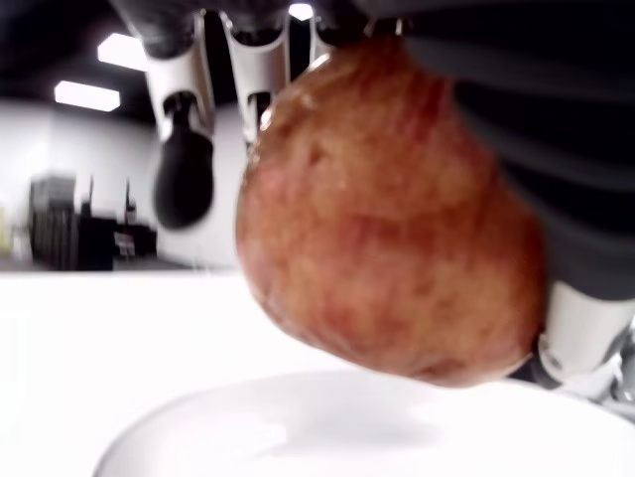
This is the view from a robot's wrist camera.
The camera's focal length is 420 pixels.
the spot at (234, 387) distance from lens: 16 cm.
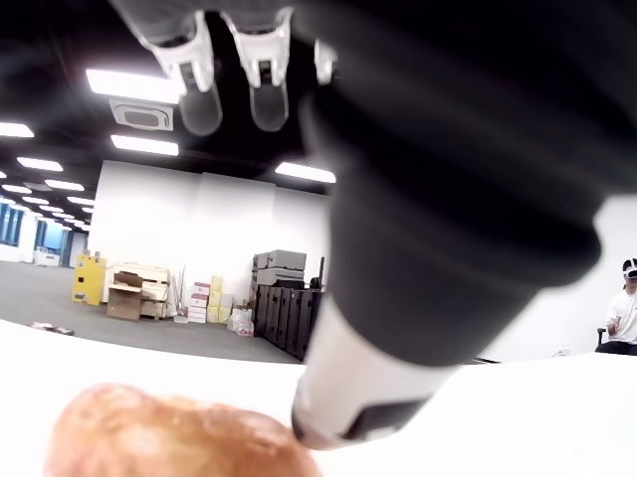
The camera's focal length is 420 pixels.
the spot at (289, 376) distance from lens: 49 cm.
